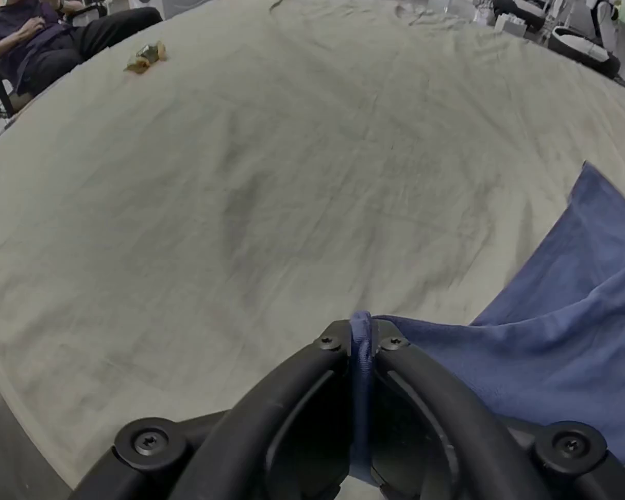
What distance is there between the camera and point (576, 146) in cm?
27.8

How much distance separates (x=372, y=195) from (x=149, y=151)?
9.45 inches

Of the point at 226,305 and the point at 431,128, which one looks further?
the point at 431,128

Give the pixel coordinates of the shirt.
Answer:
[616,333]

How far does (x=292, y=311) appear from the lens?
19.3 centimetres

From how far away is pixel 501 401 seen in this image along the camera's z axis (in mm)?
141

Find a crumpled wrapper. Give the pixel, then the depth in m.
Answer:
[146,58], 0.394 m

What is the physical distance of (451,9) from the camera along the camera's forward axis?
2.433 meters

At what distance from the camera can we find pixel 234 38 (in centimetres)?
44.9

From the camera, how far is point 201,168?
10.33 inches

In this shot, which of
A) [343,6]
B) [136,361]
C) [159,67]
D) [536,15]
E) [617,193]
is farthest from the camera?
[536,15]

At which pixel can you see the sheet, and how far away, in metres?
(295, 174), 0.255 metres

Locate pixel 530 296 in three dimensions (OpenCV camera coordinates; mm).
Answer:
(161, 43, 180)

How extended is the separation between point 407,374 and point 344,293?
0.122 m

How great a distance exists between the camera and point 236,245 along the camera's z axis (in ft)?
0.719

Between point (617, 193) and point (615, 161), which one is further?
point (615, 161)

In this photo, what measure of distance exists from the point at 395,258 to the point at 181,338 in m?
0.160

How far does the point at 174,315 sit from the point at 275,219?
0.344 feet

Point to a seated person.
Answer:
[27,35]

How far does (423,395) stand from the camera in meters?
0.068

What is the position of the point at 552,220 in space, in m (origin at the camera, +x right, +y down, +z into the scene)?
(0.228, -0.018, 0.216)
